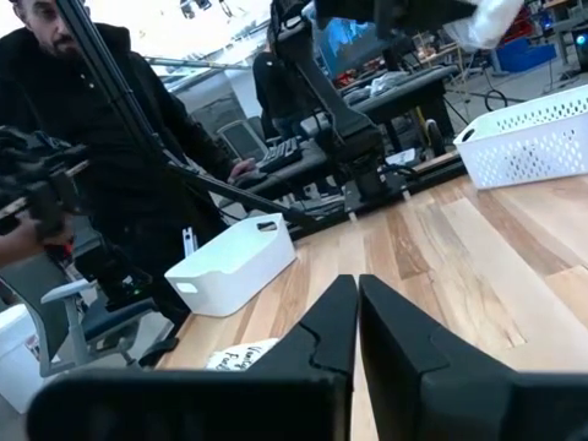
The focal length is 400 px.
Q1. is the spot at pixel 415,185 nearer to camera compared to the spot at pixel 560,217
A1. No

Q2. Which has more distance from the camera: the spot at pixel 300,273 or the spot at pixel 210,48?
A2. spot at pixel 210,48

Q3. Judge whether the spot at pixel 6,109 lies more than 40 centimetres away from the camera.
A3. Yes

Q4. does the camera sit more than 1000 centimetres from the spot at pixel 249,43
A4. No

